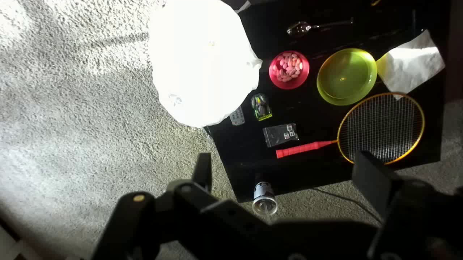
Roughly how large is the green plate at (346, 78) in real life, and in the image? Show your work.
Actual size: about 17.2 cm
Opposite edges: (328, 58), (365, 95)
Apparent size = sqrt((365 - 328)^2 + (95 - 58)^2) = 52 px
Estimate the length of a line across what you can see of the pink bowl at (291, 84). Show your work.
Actual size: about 12.1 cm
Opposite edges: (276, 85), (301, 54)
Apparent size = sqrt((301 - 276)^2 + (85 - 54)^2) = 40 px
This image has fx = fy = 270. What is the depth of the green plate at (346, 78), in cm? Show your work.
Distance = focal length * actual size / apparent size = 270 * 17.2 / 52 = 89.3 cm
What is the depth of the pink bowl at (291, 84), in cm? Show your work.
Distance = focal length * actual size / apparent size = 270 * 12.1 / 40 = 81.7 cm
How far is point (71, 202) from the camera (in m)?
1.749
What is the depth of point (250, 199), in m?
1.108
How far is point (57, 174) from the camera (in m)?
1.644
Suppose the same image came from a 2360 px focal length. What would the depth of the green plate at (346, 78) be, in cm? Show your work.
Distance = focal length * actual size / apparent size = 2360 * 17.2 / 52 = 780.6 cm
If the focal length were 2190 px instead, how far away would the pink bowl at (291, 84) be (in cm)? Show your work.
Distance = focal length * actual size / apparent size = 2190 * 12.1 / 40 = 662.5 cm
